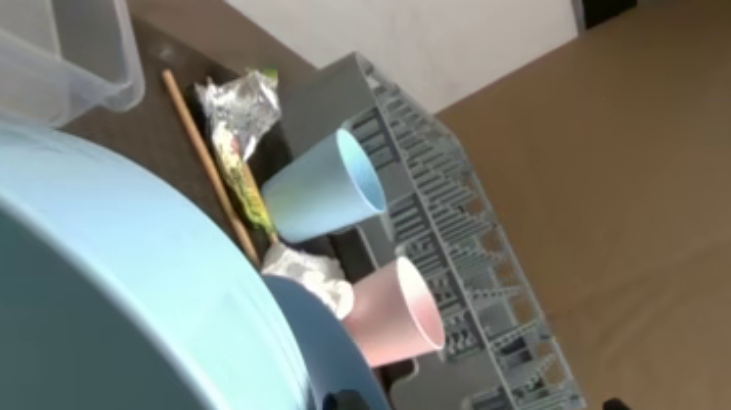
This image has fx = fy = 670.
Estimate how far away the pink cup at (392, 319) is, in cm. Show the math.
True span ≈ 6.6 cm
Edge pixels: (370, 275), (410, 355)
Apparent span = √((410 - 370)² + (355 - 275)²) = 89 px
Distance from the camera = focal length × true span / apparent span = 670 × 6.6 / 89 = 49.7 cm
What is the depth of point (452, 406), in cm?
58.8
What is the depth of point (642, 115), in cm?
108.4
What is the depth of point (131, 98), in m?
0.255
